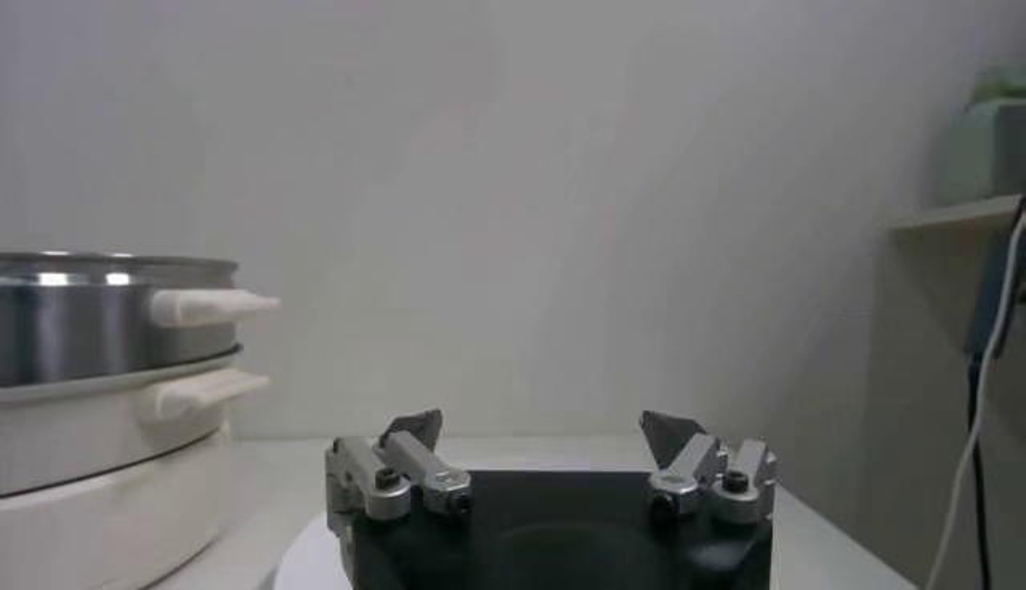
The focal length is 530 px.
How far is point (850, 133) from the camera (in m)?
0.734
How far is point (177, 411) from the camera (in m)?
0.330
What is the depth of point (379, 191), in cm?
69.1
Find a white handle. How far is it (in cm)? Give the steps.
Location: (183, 308)
Opposite edges: (149, 307), (274, 307)
Size in pixels = 274 - 149 = 125 px
True size ≈ 8.4 cm
Depth = focal length × true size / size in pixels = 530 × 8.4 / 125 = 35.6 cm
